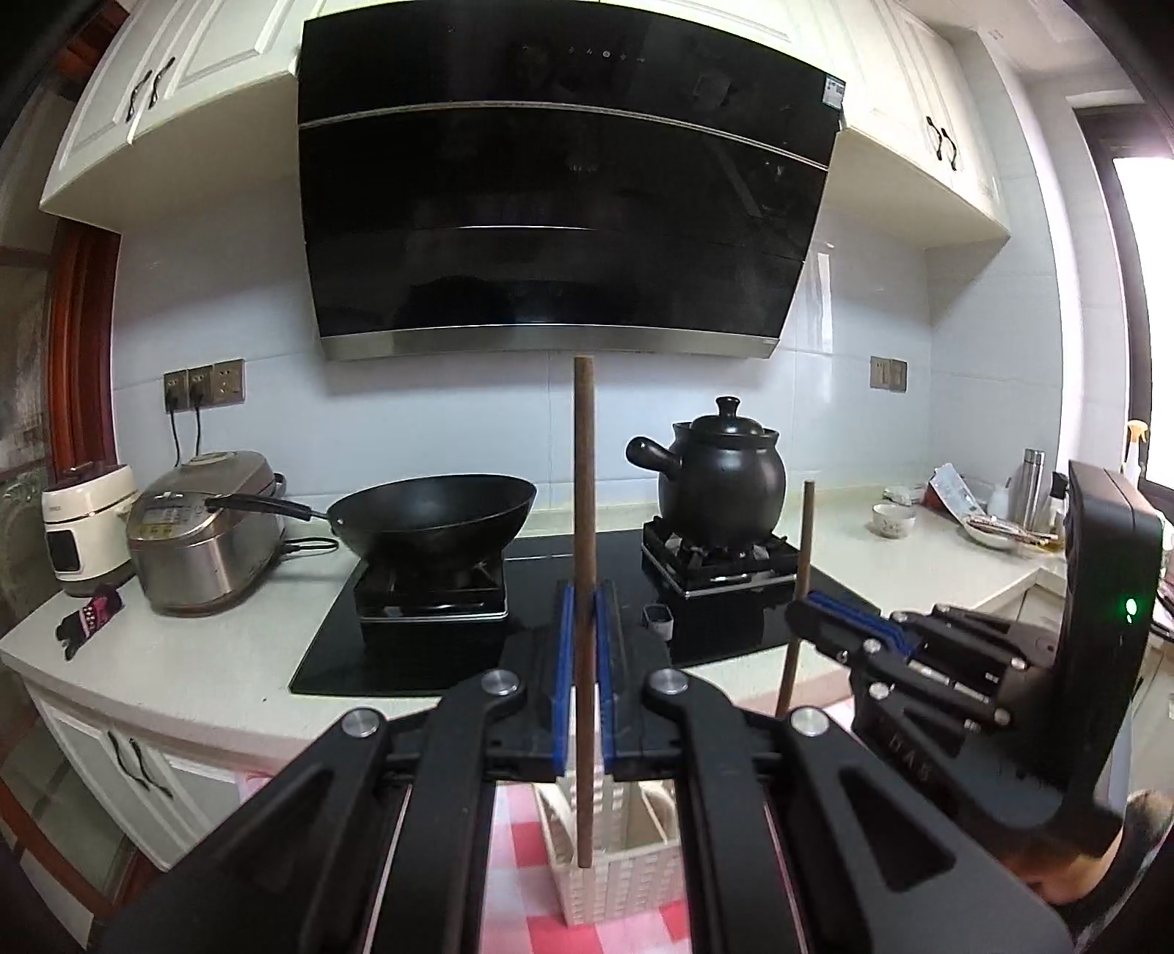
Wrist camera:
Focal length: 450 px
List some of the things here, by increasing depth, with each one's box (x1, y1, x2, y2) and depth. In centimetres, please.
black gas stove: [290, 521, 877, 696], 52.1 cm
black range hood: [299, 0, 844, 359], 55.5 cm
black ceramic pot: [626, 396, 786, 551], 63.0 cm
black wok: [205, 475, 536, 574], 73.5 cm
white bowl: [871, 503, 916, 539], 82.6 cm

